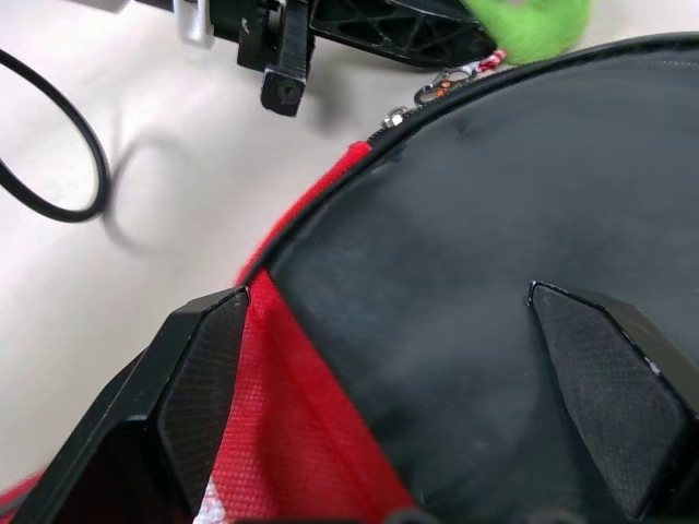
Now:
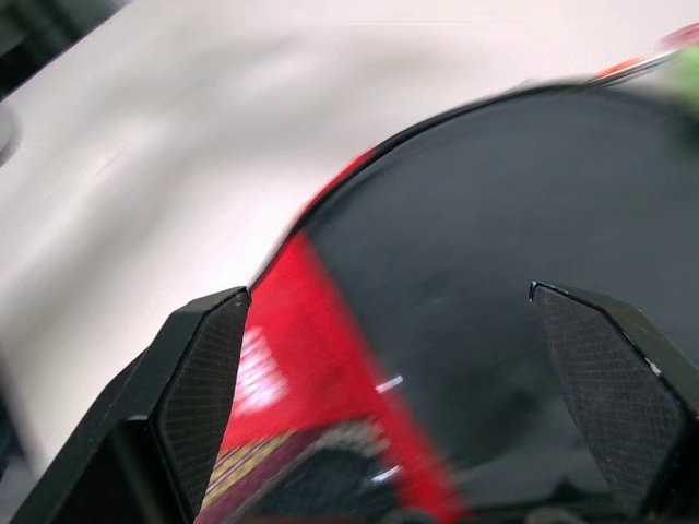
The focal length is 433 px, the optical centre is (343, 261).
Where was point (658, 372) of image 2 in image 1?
on the gripper
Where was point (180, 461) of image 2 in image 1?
on the gripper
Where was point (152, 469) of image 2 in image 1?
on the gripper
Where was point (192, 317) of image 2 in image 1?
on the gripper
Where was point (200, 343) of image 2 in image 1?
on the gripper
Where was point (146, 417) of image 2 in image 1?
on the gripper
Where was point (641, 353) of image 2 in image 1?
on the gripper
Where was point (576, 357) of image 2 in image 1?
on the gripper
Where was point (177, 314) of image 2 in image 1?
on the gripper
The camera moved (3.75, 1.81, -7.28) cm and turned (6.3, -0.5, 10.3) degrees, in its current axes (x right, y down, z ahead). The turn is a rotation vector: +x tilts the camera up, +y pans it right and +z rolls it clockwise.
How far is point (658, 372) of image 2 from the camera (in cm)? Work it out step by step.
In image 1: it moves with the camera, so can't triangulate
Depth by eye: about 6.3 cm
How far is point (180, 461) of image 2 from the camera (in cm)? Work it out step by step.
In image 1: it moves with the camera, so can't triangulate
Depth by eye: about 6.5 cm
